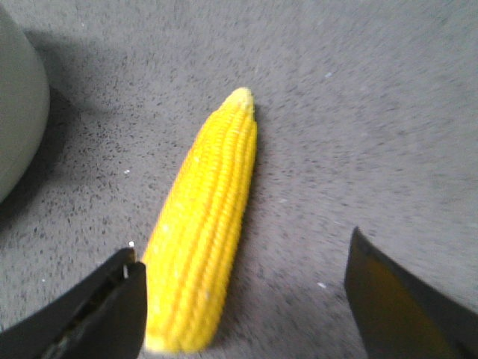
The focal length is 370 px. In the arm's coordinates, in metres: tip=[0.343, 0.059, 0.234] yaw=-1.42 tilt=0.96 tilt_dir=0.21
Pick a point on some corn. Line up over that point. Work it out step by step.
Corn: pixel (188, 258)
Spot straight below the gripper: (264, 341)
Gap right in the image ≈ -0.036 m
Gap up in the image ≈ 0.034 m
Image right, in the arm's axes = (cos(yaw), sin(yaw)) = (cos(-1.42), sin(-1.42)) = (0.150, -0.989)
Image up, in the arm's axes = (-sin(yaw), cos(yaw)) = (0.989, 0.150)
Move = gap right * image right + gap up * image up = -0.036 * (0.150, -0.989) + 0.034 * (0.989, 0.150) = (0.028, 0.041) m
Goal = tip + move = (0.343, 0.059) + (0.028, 0.041) = (0.371, 0.100) m
Length of the move = sqrt(0.028^2 + 0.041^2) = 0.050 m
Already lined up (within 0.02 m)? 0.050 >= 0.02, so no
